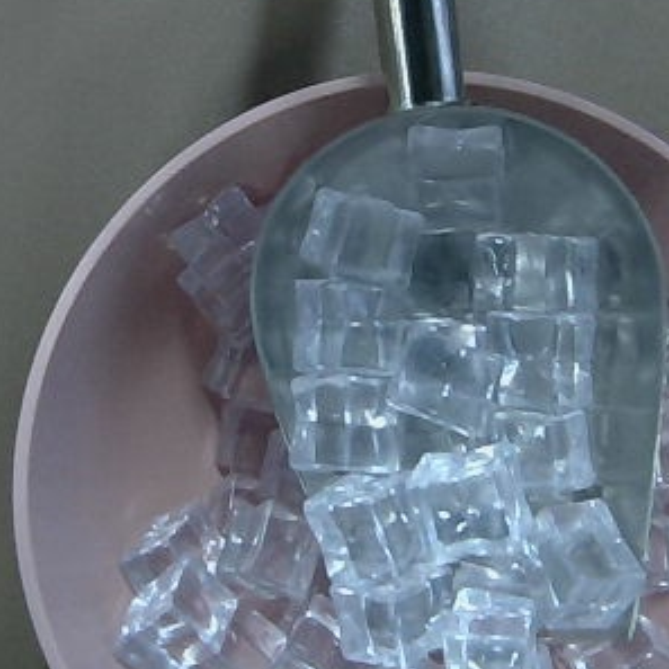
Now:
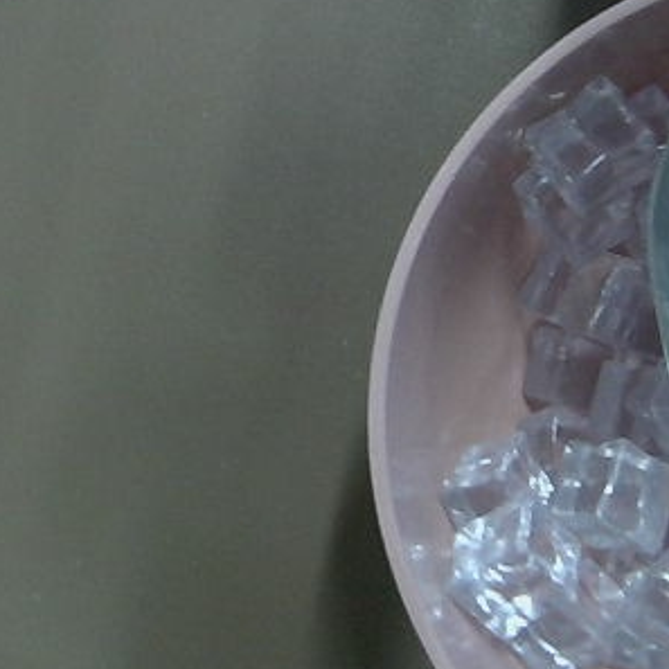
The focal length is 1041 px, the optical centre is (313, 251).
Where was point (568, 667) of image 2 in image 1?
out of view
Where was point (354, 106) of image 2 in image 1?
[63, 209]
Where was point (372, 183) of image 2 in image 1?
hidden
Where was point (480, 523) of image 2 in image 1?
[154, 586]
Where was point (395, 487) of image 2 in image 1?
[45, 563]
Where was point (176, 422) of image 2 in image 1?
out of view
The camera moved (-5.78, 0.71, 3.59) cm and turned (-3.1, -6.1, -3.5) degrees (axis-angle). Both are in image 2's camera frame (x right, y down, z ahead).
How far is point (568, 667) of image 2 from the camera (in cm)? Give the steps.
Same point in image 1: out of view, so can't triangulate
Depth by eye ≈ 24.4 cm
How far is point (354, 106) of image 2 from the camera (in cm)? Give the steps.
Same point in image 1: (63, 209)
Lens distortion: small
Corrected for the turn = (63, 209) rotated by (3.1, 6.1, 3.5) degrees = (182, 142)
Shift in x = 182 - 354 = -172 px
Pixels from centre = 182 - 313 = -131 px
Depth = (focal length · move right - pixels from centre · move ahead) / shift = (1041 · (-5.78) - (-131) · 3.59) / (-172) = (-6016.98 - (-470.29)) / (-172) = -5546.69 / (-172) = 32.2 cm
